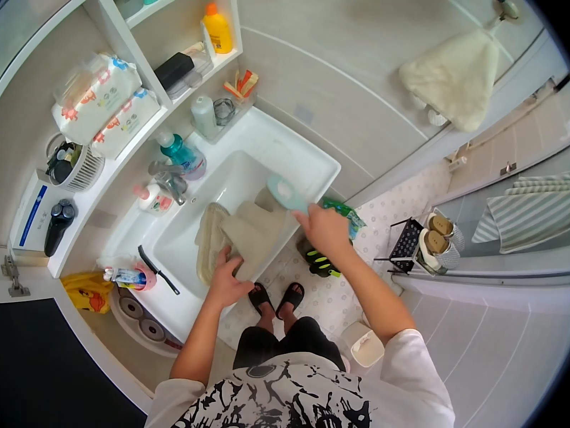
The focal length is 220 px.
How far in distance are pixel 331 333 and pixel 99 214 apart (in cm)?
156.4

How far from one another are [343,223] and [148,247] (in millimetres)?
653

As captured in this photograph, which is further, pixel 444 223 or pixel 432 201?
pixel 432 201

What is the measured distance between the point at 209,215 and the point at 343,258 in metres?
0.504

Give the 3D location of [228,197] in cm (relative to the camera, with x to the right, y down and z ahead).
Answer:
(-22.2, -6.4, 85.0)

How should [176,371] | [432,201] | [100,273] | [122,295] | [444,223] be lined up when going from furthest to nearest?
[432,201] > [444,223] > [122,295] > [100,273] > [176,371]

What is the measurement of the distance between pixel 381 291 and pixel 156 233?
715 mm

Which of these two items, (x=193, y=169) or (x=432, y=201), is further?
(x=432, y=201)

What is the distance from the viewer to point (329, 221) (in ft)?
1.474

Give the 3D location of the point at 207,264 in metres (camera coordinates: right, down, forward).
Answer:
(-0.250, 0.168, 0.679)

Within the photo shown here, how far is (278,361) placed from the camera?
20.58 inches

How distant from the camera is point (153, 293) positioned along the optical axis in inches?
24.40

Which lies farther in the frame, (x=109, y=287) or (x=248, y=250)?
(x=109, y=287)

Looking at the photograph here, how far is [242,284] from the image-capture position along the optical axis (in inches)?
18.25

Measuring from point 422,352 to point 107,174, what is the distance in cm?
70.0

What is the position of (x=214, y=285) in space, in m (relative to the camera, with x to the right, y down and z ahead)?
(-0.155, 0.160, 0.455)

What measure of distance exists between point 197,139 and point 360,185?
619mm

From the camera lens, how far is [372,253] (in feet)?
5.181

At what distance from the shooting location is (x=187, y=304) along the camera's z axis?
0.636m

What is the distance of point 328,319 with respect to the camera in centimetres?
142.9

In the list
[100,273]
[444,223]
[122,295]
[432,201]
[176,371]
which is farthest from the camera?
[432,201]

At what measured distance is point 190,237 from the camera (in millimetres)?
776

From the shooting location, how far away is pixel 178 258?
75.1 centimetres
